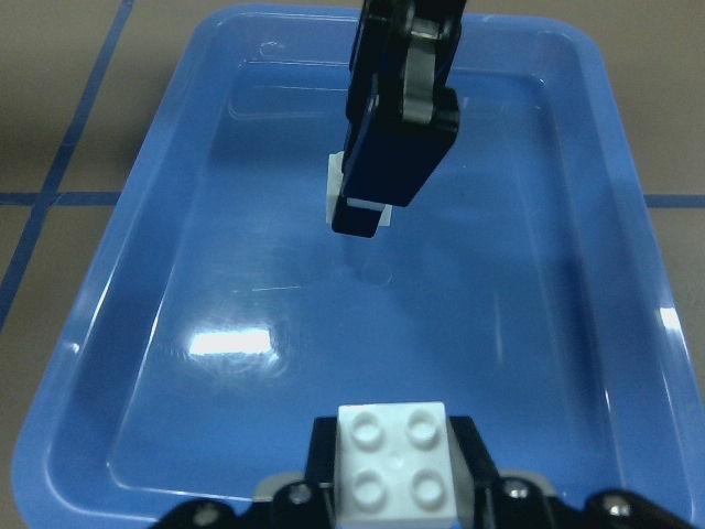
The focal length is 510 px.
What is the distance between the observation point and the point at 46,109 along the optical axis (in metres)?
0.342

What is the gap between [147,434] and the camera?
0.224 meters

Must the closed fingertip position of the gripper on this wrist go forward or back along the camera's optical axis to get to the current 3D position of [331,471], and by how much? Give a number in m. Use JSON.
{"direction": "back", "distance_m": 0.034}

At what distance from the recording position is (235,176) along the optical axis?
30.7 centimetres

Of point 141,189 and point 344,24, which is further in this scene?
point 344,24

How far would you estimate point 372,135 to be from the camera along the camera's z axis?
0.516ft

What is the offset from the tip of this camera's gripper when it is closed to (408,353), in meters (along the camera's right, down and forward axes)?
(0.014, -0.015, 0.086)

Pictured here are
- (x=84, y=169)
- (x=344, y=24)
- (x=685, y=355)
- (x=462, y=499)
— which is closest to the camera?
(x=462, y=499)

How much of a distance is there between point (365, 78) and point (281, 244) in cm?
11.7

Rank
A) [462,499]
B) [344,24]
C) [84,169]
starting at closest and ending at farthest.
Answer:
[462,499] < [84,169] < [344,24]

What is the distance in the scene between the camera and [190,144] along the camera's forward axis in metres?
0.301

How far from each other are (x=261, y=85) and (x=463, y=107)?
0.138 meters

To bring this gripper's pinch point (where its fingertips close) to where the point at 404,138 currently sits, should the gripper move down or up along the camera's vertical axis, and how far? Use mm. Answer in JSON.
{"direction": "up", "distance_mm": 96}

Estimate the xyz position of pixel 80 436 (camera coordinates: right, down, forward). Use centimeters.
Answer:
(-11.2, 7.1, 21.0)

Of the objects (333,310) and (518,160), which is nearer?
(333,310)

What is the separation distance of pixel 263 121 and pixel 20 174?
0.151 meters

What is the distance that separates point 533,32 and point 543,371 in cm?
23.0

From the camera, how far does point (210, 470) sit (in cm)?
21.7

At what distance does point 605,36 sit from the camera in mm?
389

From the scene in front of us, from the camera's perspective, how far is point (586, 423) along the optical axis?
0.227 metres

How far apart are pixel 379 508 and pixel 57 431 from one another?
139 millimetres

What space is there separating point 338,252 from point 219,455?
11.7cm

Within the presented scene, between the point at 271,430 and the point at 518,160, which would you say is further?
the point at 518,160

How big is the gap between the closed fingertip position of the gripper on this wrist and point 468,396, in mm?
84

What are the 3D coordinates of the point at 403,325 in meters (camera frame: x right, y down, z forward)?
(0.024, 0.030, 0.254)

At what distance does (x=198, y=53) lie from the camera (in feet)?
1.062

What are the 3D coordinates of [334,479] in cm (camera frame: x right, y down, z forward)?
(-0.5, 5.2, 12.3)
